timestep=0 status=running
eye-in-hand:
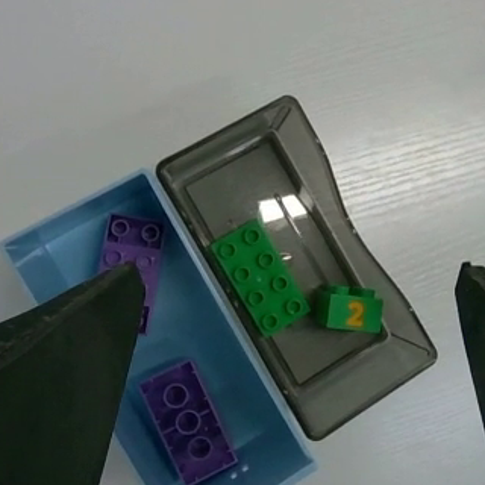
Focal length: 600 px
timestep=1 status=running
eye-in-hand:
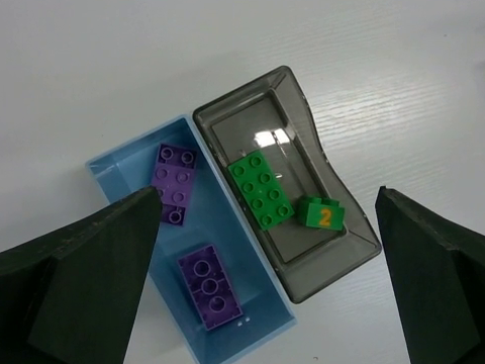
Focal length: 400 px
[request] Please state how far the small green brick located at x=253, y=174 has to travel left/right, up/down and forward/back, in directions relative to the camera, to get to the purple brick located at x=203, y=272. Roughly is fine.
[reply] Left 1 inch, down 3 inches, back 1 inch
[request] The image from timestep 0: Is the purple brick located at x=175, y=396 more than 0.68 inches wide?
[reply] Yes
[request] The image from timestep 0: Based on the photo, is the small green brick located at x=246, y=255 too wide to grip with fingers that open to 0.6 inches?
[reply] Yes
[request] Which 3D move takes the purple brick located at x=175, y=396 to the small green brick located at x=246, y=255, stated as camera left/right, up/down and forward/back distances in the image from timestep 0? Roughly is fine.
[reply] Right 1 inch, up 3 inches, forward 1 inch
